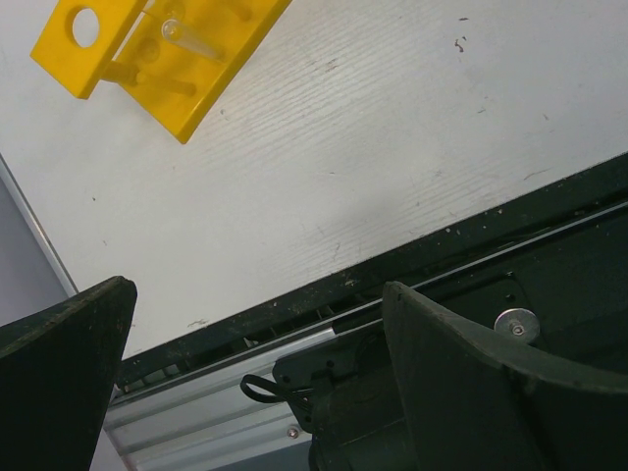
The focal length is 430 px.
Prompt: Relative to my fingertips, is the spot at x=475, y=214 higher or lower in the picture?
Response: higher

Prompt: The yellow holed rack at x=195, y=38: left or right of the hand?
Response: left

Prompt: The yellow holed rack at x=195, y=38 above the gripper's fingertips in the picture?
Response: yes

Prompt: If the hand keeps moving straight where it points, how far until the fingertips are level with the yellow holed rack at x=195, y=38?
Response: 16.4 cm

